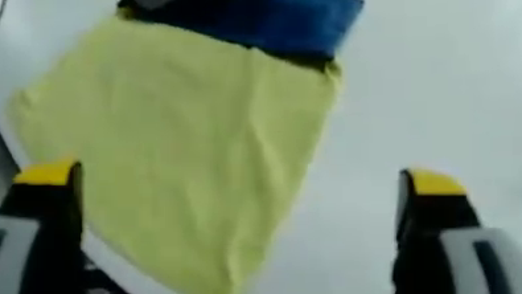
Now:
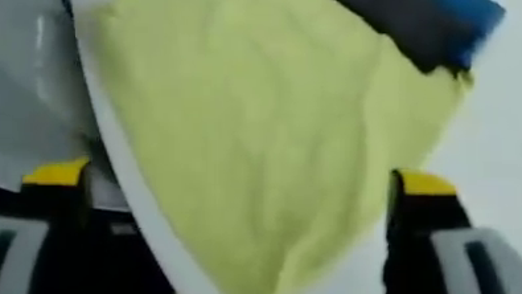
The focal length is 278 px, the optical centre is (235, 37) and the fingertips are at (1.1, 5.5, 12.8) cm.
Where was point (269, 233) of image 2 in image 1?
[209, 244]
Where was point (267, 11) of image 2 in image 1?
[152, 65]
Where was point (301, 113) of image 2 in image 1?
[201, 140]
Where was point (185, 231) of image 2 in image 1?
[141, 260]
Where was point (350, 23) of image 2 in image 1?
[223, 55]
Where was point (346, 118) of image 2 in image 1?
[239, 133]
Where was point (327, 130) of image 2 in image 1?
[226, 147]
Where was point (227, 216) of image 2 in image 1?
[170, 239]
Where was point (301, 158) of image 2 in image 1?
[212, 176]
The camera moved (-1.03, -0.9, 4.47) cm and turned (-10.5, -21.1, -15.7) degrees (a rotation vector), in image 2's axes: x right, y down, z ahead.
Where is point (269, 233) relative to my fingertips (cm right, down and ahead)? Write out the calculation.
In image 1: (209, 244)
Lens distortion: large, but it has little effect on this depth
Corrected for the turn = (209, 244) rotated by (10.5, 21.1, 15.7) degrees = (266, 174)
Shift in y = 174 - 233 = -59 px
Pixels from centre = 174 - 37 = 137 px
Depth = (focal length × move down - pixels from centre × move ahead) / shift = (278 × (-0.9) - 137 × 4.47) / (-59) = (-250.2 - 612.39) / (-59) = -862.59 / (-59) = 14.6 cm
Right of the camera ≈ 2.2 cm
Down from the camera ≈ 12.5 cm
From the fingertips = (right, down, depth) - fingertips = (2.2, 12.5, 14.6) - (1.1, 5.5, 12.8) = (1.1, 7.0, 1.8) cm
Between the fingers? no
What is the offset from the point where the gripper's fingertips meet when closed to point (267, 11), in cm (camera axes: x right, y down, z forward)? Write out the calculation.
In image 1: (152, 65)
Lens distortion: too large to triangulate
Depth ≈ 28.0 cm
Right of the camera = (x - centre x) × depth / focal length = (267 - 235) × 28.0 / 278 = 3.2 cm
Down from the camera = (y - centre y) × depth / focal length = (11 - 37) × 28.0 / 278 = -2.6 cm
From the fingertips = (right, down, depth) - fingertips = (3.2, -2.6, 28.0) - (1.1, 5.5, 12.8) = (2.1, -8.1, 15.2) cm
Between the fingers? no
